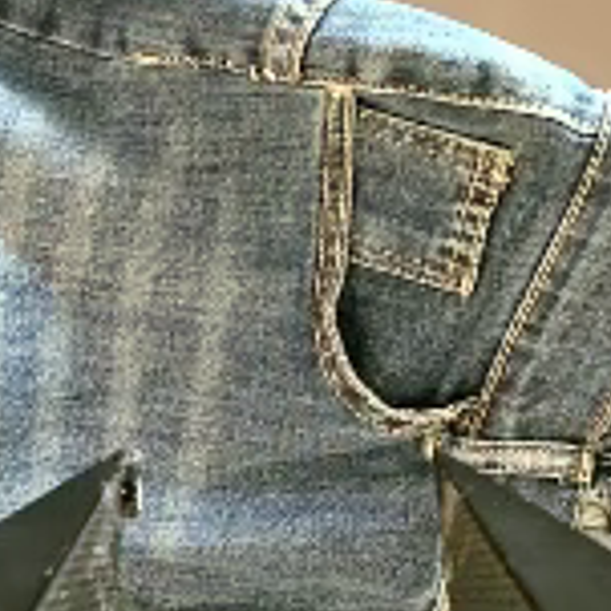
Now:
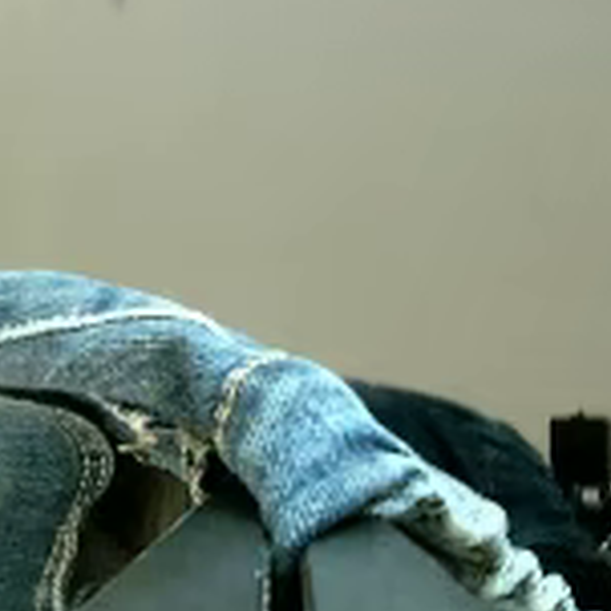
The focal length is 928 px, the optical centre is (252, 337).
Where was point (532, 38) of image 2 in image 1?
out of view
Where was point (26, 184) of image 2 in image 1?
out of view
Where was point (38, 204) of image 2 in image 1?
out of view
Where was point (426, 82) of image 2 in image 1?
out of view
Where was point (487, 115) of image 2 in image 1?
out of view
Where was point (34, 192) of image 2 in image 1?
out of view
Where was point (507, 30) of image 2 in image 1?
out of view
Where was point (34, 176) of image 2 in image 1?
out of view
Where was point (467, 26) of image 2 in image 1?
out of view
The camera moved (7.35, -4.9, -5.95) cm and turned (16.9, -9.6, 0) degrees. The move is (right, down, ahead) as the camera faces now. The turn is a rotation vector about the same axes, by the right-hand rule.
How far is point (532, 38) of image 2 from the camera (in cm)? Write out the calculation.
Same point in image 1: out of view, so can't triangulate
Depth: about 32.5 cm
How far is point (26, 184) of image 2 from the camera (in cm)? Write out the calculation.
Same point in image 1: out of view, so can't triangulate
Depth: about 36.9 cm
